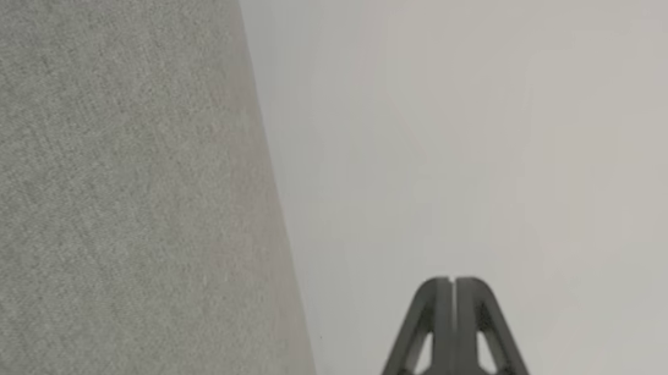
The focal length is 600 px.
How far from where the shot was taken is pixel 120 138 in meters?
0.228

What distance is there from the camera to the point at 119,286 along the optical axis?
223 millimetres

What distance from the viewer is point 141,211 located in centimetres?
23.7

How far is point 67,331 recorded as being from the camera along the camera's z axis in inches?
7.87

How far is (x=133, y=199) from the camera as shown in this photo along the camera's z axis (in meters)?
0.233

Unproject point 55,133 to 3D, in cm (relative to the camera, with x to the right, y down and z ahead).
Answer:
(-8.2, -1.6, 19.7)

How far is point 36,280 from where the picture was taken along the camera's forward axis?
7.43 inches

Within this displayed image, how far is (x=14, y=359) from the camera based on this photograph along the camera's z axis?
18.1 cm

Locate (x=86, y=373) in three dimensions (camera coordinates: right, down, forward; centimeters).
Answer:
(-7.7, 5.9, 20.6)

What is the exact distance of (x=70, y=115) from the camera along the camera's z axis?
20.4 cm

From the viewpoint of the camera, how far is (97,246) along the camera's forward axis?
8.40 inches

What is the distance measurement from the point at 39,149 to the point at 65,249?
0.102 ft

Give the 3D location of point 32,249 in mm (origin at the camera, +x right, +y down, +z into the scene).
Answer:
(-84, 18, 188)
